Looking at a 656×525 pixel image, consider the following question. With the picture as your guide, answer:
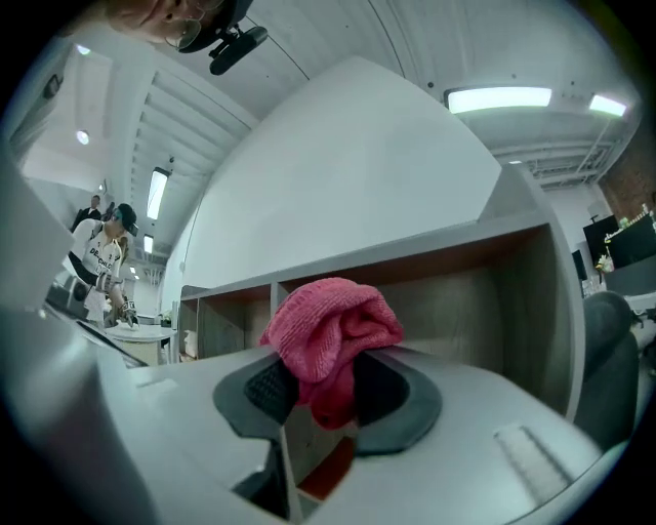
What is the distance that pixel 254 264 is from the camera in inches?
16.87

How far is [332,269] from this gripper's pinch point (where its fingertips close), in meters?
0.054

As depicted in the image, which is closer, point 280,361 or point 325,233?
point 280,361

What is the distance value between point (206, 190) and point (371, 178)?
77.74 inches

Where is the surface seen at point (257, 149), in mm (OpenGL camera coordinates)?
(-409, 663, -753)

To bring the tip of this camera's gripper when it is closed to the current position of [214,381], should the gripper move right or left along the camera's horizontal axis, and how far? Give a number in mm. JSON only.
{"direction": "left", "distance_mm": 35}

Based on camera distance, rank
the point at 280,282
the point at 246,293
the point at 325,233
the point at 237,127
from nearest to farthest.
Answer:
the point at 280,282 → the point at 246,293 → the point at 325,233 → the point at 237,127

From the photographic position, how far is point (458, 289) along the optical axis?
0.171m

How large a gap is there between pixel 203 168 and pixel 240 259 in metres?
1.969

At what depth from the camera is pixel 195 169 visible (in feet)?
4.671

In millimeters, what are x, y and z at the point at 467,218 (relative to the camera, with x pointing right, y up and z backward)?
(208, 63, -178)

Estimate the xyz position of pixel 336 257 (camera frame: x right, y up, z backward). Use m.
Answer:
(0.008, 0.003, -0.132)

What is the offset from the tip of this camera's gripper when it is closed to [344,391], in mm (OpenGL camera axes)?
(18, -29, 25)

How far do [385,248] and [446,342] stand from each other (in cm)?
17.3

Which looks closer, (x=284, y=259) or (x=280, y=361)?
(x=280, y=361)

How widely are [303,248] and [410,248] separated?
0.259 meters

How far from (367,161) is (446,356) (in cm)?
38.2

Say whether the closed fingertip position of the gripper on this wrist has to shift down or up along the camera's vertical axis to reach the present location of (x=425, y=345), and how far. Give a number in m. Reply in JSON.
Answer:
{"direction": "down", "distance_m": 0.062}

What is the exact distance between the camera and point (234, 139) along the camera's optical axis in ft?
4.093

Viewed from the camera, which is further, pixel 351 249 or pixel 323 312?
pixel 351 249

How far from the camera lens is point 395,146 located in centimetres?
27.4

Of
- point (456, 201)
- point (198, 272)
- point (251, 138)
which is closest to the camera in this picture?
point (456, 201)

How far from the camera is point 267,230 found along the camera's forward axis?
0.437 metres

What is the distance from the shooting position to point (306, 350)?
69 mm

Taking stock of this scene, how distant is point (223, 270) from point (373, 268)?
0.621 meters

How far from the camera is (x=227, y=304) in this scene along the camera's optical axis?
37.0cm

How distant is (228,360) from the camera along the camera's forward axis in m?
0.061
